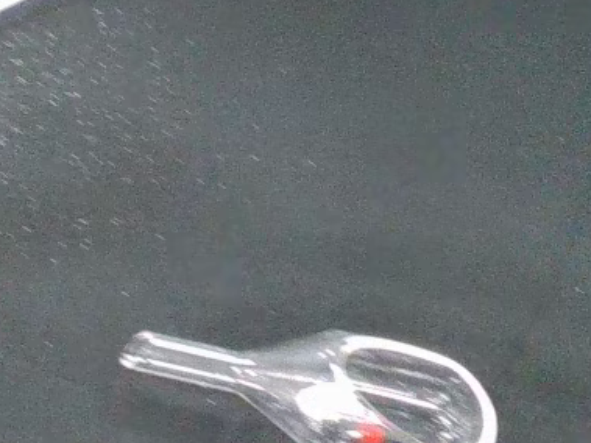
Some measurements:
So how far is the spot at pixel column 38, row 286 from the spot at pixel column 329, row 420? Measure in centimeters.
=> 10.8 cm
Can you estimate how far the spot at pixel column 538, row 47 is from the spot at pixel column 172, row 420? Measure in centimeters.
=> 24.3 cm
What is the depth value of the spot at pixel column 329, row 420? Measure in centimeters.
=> 27.2 cm
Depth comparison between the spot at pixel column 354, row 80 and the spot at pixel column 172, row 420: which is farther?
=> the spot at pixel column 354, row 80
